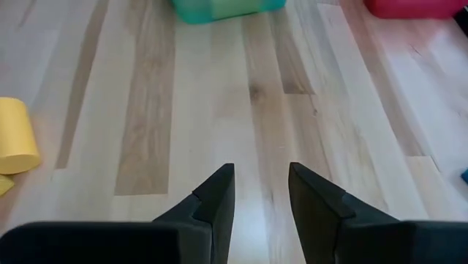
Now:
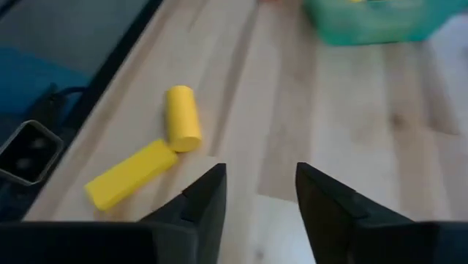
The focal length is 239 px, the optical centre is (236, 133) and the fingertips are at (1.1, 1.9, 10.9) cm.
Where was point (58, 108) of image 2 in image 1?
out of view
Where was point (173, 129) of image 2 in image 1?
out of view
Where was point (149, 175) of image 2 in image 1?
out of view
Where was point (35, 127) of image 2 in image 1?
out of view
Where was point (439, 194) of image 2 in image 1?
[293, 151]
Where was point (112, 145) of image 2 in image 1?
out of view
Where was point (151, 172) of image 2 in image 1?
out of view
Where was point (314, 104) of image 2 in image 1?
[173, 90]
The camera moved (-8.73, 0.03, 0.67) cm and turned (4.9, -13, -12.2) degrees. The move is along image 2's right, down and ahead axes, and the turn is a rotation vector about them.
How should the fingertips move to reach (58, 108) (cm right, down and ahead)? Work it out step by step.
Same point in image 1: out of view, so can't triangulate
Depth by eye ≈ 21.7 cm
Right of the camera ≈ -16.4 cm
Down from the camera ≈ -2.2 cm
Offset = (right, down, depth) - fingertips = (-16.4, -2.2, 21.7) - (1.1, 1.9, 10.9) = (-17.5, -4.1, 10.8) cm
Between the fingers? no
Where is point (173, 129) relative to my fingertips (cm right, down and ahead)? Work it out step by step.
Same point in image 1: out of view, so can't triangulate
Depth by eye ≈ 21.5 cm
Right of the camera = (x - centre x) × depth / focal length = (173 - 236) × 21.5 / 239 = -5.7 cm
Down from the camera = (y - centre y) × depth / focal length = (129 - 133) × 21.5 / 239 = -0.4 cm
Offset = (right, down, depth) - fingertips = (-5.7, -0.4, 21.5) - (1.1, 1.9, 10.9) = (-6.8, -2.3, 10.6) cm
Between the fingers? no
